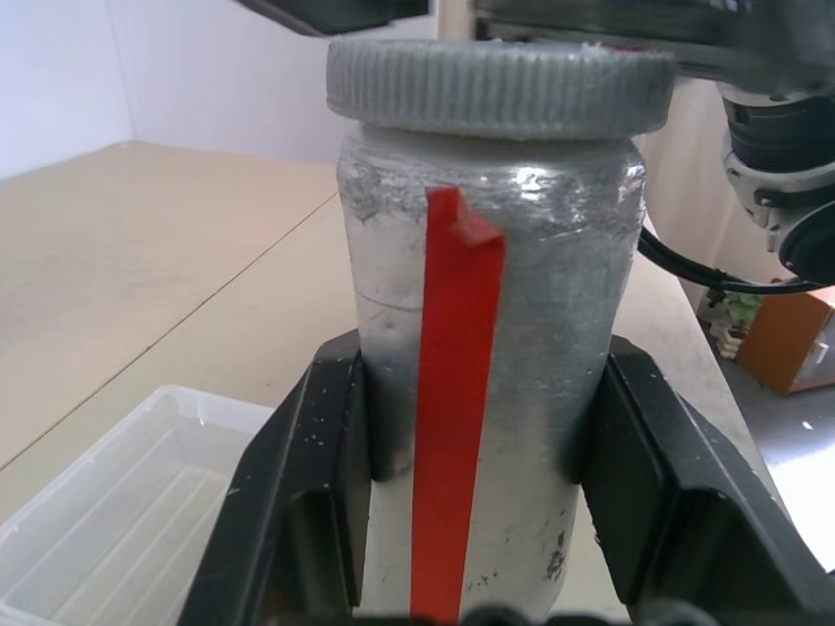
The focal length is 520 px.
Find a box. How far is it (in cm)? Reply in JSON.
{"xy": [119, 496], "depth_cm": 22.3}
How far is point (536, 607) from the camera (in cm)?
9.7
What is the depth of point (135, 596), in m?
0.20
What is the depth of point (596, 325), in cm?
6.9
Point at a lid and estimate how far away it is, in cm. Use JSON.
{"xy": [496, 85], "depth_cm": 5.6}
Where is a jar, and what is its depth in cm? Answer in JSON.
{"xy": [489, 327], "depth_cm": 6.4}
